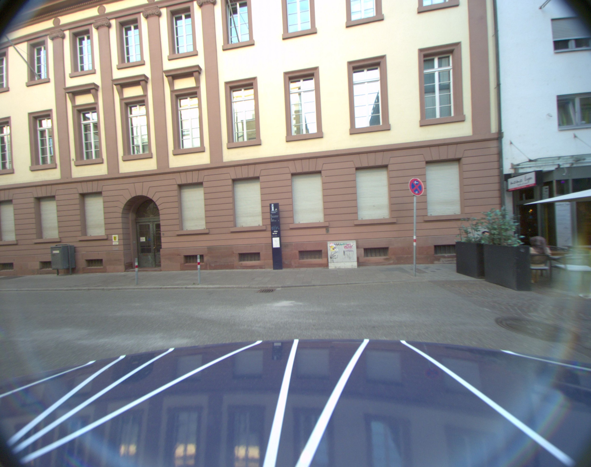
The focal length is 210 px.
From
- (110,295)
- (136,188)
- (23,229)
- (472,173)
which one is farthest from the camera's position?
(23,229)

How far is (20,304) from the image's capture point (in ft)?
21.3

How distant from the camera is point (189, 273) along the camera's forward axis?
9.61m

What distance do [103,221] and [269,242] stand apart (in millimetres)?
8413

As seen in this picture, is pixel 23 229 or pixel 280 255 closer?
pixel 280 255

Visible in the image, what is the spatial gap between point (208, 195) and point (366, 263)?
751cm

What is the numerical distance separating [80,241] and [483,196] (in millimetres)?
18124

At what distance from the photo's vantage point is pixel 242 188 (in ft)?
30.8

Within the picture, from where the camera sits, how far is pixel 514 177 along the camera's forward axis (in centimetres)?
793

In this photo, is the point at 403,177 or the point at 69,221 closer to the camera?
the point at 403,177

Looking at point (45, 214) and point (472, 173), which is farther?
point (45, 214)

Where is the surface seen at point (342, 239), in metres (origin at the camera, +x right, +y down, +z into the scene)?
(1.90, 0.16, 8.63)

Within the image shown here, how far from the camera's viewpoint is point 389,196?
8482mm

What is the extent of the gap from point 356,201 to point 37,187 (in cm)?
1588

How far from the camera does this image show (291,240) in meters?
8.93

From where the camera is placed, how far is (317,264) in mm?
8719

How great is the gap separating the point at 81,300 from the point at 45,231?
26.6ft

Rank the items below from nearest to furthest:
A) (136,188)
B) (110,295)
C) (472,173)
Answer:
1. (110,295)
2. (472,173)
3. (136,188)

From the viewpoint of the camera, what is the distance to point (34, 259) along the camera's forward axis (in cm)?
1079

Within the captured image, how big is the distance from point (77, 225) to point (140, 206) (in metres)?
3.17

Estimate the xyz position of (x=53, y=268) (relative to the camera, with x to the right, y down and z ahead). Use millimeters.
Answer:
(-11662, 1564, 9953)

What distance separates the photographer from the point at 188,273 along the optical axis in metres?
9.55

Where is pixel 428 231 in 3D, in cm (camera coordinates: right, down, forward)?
(517, -19, 814)
